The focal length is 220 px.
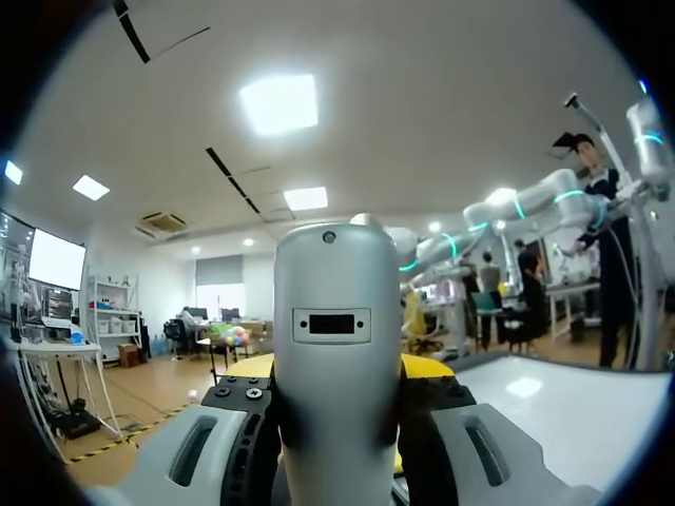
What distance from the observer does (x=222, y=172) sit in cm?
224.8

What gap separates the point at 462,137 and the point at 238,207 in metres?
3.305

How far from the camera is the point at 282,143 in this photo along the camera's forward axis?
2039 millimetres

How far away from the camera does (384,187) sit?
3.191 meters

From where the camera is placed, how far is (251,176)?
2499 millimetres

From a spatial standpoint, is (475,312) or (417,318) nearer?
(475,312)

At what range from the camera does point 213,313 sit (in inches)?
184.02

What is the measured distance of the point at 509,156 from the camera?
2231mm

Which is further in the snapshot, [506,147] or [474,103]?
[506,147]

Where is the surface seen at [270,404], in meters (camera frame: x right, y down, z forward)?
(-0.025, 0.050, 0.063)

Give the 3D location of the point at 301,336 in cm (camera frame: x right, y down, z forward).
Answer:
(-1.4, 2.6, 7.2)

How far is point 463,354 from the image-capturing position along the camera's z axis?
1896mm

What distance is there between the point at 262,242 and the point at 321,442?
16.497 feet

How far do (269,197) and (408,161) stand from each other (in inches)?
79.70

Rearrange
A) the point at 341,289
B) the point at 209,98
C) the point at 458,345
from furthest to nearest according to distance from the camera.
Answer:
the point at 458,345 > the point at 209,98 > the point at 341,289

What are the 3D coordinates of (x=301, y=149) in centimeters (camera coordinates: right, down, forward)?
(-45.5, -121.7, 218.2)

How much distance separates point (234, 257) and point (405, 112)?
4853 millimetres

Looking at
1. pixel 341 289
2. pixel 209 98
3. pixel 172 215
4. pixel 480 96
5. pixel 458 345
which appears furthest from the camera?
pixel 172 215

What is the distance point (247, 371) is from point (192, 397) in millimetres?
2769

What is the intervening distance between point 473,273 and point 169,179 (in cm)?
374.8

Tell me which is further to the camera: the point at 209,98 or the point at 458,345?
the point at 458,345

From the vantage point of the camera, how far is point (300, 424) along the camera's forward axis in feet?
0.224

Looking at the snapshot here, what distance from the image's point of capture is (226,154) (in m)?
1.971
